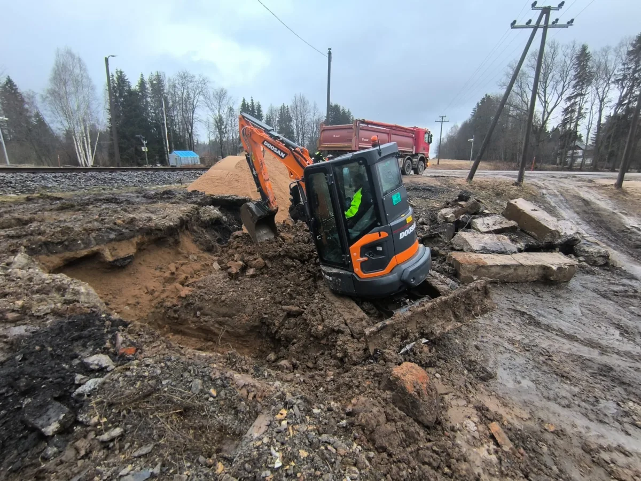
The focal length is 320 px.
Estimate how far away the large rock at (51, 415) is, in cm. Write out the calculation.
Endpoints: (22, 417), (74, 417)
Actual size ≈ 36.4 cm
Size in the image = 74 − 22 = 52 px
Distance = focal length × actual size ÷ size in the image = 320 × 36.4 ÷ 52 = 224.0 cm
